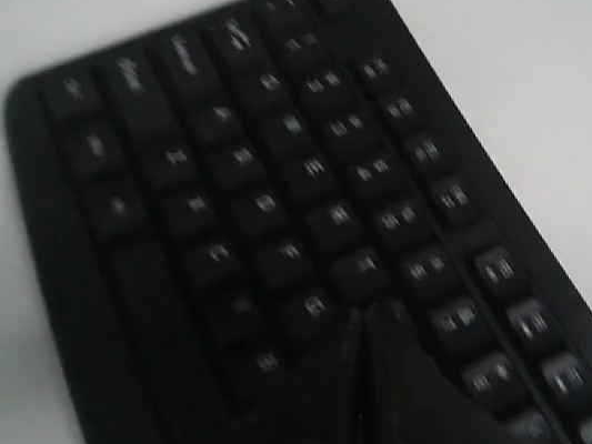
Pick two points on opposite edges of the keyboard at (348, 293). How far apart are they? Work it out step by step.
True size: about 14.6 cm
Endpoints: (69, 384), (537, 232)
Apparent size = sqrt((537 - 69)^2 + (384 - 232)^2) = 492 px
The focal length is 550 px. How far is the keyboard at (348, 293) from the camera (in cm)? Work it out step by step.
Distance from the camera = focal length * true size / apparent size = 550 * 14.6 / 492 = 16.3 cm
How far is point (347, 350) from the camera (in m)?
0.093
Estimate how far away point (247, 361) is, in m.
0.154
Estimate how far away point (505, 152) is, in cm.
20.4
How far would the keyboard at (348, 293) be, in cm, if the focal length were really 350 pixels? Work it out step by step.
Distance from the camera = focal length * true size / apparent size = 350 * 14.6 / 492 = 10.4 cm
